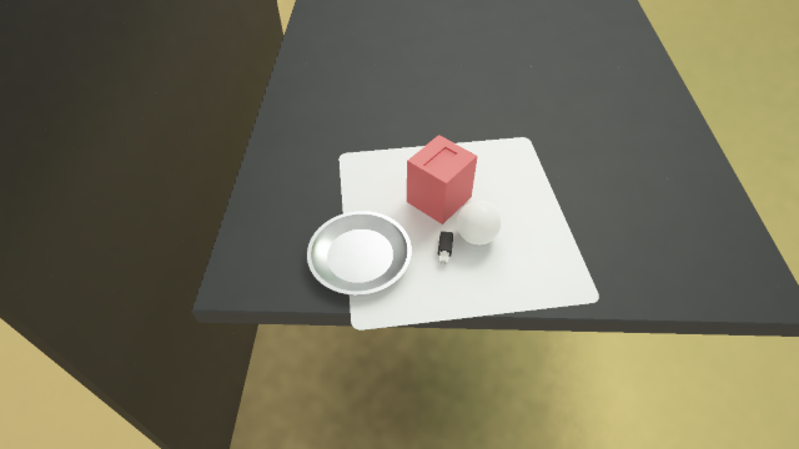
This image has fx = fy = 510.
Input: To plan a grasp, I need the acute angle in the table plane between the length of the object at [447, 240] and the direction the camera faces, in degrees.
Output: 9°
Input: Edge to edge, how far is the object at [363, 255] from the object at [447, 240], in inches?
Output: 1.3 in
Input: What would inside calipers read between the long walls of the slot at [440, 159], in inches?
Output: 0.8 in
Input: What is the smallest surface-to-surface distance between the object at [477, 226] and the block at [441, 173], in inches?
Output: 0.7 in
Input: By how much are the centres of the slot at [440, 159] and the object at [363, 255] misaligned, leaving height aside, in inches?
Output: 5.6 in
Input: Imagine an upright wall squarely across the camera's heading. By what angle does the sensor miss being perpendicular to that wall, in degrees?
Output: 40°
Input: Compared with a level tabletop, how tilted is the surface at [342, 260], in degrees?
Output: 0°
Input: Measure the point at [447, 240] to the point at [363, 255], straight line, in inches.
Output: 4.3 in
